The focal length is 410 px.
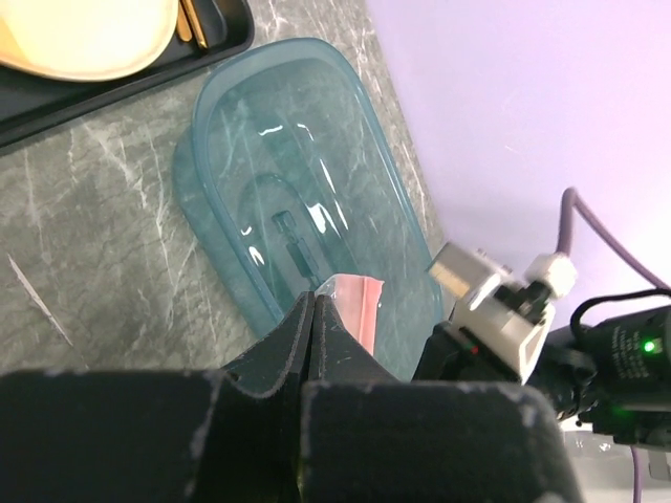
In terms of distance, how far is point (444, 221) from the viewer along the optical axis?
80.9 cm

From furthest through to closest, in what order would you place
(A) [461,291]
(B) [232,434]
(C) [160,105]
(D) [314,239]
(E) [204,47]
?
(D) [314,239] > (E) [204,47] > (C) [160,105] > (A) [461,291] > (B) [232,434]

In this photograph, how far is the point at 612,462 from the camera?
989 mm

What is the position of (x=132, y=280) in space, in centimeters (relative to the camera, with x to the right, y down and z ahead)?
(-13.8, 1.8, 28.1)

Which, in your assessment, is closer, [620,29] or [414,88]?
[620,29]

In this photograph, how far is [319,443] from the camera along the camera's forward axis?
0.030 m

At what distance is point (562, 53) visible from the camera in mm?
591

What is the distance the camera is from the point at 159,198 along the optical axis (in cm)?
30.6

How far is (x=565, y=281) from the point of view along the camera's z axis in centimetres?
20.1

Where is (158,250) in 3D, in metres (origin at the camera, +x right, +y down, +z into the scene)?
(-0.128, -0.002, 0.299)

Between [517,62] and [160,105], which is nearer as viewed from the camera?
[160,105]

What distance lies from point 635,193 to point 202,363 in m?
0.682

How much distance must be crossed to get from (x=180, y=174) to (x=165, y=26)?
4.48 inches

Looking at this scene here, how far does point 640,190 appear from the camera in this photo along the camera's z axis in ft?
2.073

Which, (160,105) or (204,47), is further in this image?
(204,47)

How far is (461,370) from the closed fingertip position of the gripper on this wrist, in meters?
0.126

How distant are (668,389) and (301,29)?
0.485 m

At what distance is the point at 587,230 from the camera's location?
69.6cm

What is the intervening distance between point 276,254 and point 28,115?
21.7 centimetres

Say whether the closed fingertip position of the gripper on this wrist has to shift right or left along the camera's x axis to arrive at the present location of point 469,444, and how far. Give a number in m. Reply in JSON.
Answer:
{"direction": "right", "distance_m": 0.016}

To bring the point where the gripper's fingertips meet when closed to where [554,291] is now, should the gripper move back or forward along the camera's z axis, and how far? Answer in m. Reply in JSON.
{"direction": "forward", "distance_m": 0.050}

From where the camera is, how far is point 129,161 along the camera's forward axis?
0.291m

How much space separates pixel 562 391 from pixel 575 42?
21.39 inches

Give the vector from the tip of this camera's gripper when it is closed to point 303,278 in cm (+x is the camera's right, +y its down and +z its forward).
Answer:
(-2.6, 0.7, 27.6)

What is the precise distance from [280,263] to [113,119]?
185 millimetres

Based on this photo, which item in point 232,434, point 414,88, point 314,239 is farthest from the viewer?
point 414,88

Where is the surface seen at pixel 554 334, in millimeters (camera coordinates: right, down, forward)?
(156, 57, 289)
